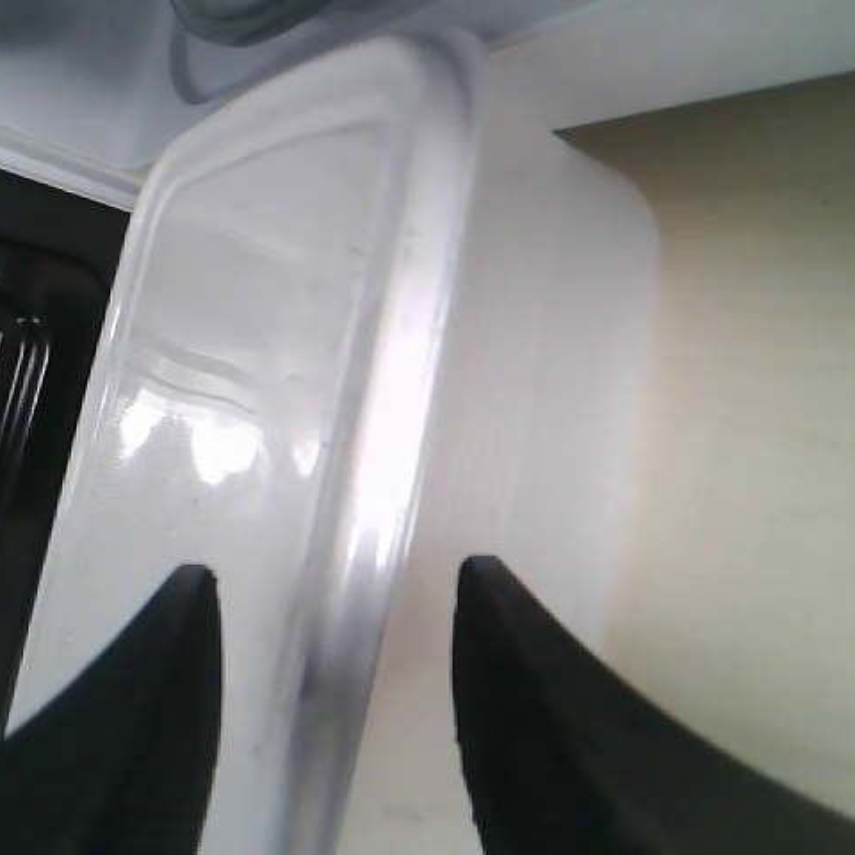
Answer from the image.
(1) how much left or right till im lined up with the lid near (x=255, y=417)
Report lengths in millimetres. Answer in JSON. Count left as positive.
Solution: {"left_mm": 15}
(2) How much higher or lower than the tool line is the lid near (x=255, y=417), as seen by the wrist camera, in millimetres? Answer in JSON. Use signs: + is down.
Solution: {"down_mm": -13}
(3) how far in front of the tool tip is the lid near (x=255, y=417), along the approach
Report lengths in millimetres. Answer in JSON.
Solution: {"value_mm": 48}
